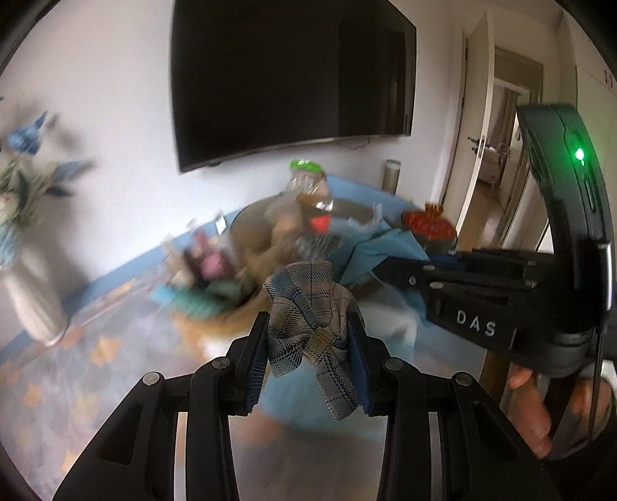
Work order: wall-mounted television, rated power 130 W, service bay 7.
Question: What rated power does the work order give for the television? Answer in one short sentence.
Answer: The television's rated power is 130 W.

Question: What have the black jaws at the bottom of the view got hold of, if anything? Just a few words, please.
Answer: A checkered piece of cloth

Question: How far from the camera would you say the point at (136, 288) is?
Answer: Its depth is about 13 inches.

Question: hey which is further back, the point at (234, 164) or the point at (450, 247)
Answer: The point at (234, 164) lies farther out.

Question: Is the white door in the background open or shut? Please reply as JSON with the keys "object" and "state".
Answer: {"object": "white door", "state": "open"}

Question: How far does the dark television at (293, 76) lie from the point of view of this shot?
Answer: Somewhere near 15 inches.

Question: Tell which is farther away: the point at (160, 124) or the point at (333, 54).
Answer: My answer is the point at (333, 54).

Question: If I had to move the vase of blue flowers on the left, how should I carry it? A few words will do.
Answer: Upright, with a steady grip

